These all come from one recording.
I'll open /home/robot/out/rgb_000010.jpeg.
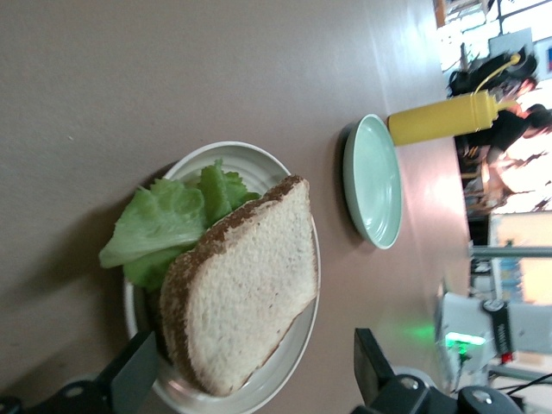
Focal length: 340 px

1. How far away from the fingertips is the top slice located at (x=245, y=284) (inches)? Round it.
2
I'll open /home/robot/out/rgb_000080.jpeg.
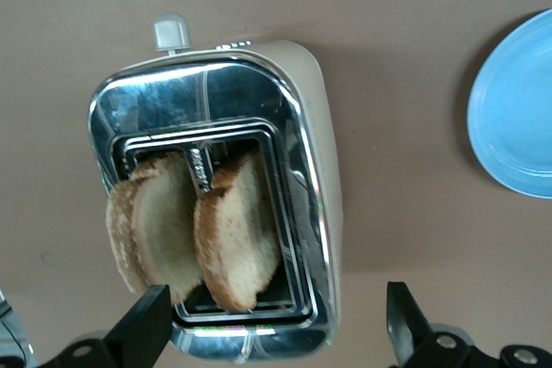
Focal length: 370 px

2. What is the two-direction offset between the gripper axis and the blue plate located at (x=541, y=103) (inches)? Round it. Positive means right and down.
+10, -4
